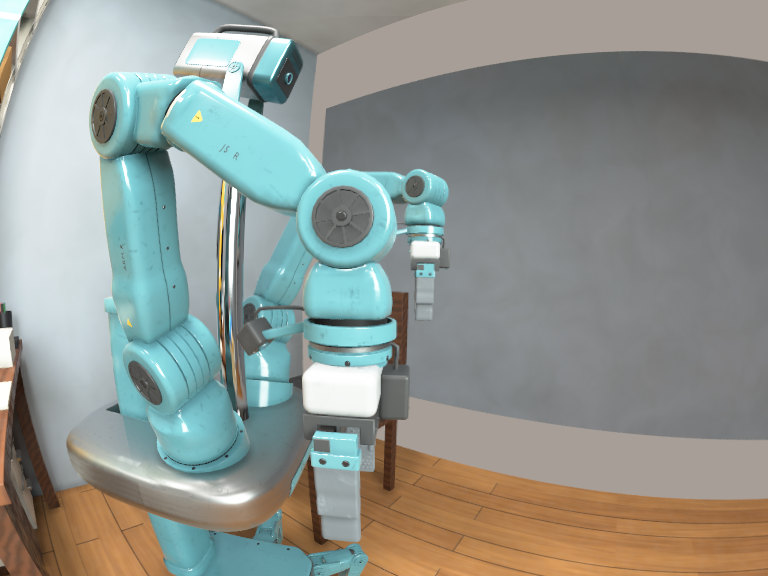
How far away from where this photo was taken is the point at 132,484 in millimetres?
365

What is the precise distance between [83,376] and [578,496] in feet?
7.817

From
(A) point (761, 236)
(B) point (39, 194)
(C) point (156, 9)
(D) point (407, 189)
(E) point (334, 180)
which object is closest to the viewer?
(E) point (334, 180)

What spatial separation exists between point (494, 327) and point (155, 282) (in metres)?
2.304

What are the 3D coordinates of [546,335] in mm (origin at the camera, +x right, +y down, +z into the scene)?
(1100, 321, 2158)

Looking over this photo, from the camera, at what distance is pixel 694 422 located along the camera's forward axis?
5.013 ft

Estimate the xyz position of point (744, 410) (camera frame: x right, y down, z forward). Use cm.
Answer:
(240.5, 81.7, 130.0)

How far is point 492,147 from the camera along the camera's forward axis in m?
2.311

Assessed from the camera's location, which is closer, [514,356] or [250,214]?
[250,214]

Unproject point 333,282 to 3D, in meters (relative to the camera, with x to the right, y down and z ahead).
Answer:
(-0.033, -0.004, 0.227)

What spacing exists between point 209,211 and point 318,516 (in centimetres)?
155.9

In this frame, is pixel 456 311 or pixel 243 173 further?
pixel 456 311

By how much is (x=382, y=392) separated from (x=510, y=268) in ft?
7.340

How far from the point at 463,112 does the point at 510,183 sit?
2.310 ft

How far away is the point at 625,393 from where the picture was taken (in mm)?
1837

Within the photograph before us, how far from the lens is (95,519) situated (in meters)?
0.859

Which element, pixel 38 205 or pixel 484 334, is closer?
pixel 38 205

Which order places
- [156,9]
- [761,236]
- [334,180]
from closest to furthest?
[334,180], [156,9], [761,236]

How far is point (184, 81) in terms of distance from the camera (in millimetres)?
226

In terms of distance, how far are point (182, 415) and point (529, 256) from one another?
2249mm

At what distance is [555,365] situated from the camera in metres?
2.122

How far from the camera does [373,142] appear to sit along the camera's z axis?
114.05 inches

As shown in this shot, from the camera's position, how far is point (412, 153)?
2.685 meters
